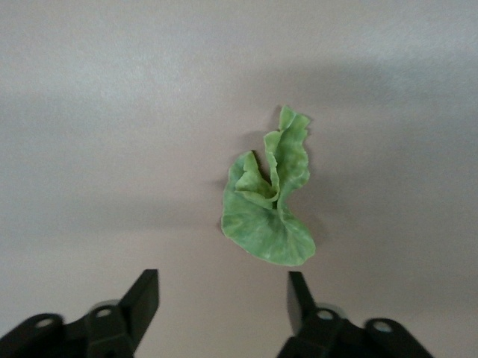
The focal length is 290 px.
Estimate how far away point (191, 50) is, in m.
0.229
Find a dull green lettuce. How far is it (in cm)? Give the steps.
Location: (258, 220)
Edge pixels: (224, 189), (303, 185)
Apparent size = √((303 − 224)² + (189 − 185)²) = 79 px
Real size ≈ 7.1 cm
Depth = focal length × real size / apparent size = 290 × 7.1 / 79 = 26.1 cm
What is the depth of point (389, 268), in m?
0.291
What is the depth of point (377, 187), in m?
0.263
